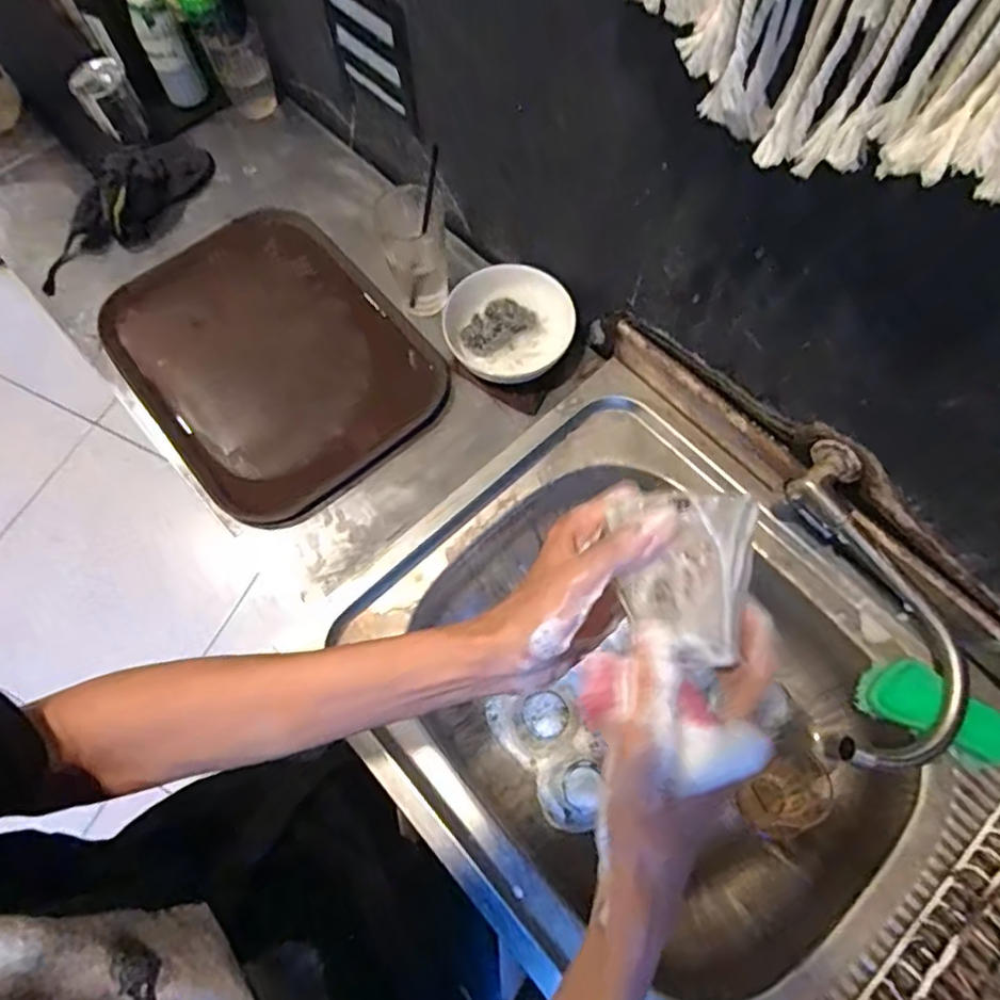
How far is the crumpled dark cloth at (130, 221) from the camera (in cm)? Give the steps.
Endpoints: (41, 290), (190, 142)
Actual size: about 27.7 cm
Size in the image = sqrt((190 - 41)^2 + (290 - 142)^2) = 210 px
Focal length: about 650 px
Depth = focal length * actual size / size in the image = 650 * 27.7 / 210 = 85.7 cm
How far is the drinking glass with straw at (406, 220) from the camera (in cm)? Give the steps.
Endpoints: (431, 151), (446, 301)
Actual size: about 17.5 cm
Size in the image = sqrt((446 - 431)^2 + (301 - 151)^2) = 151 px
Depth = focal length * actual size / size in the image = 650 * 17.5 / 151 = 75.3 cm
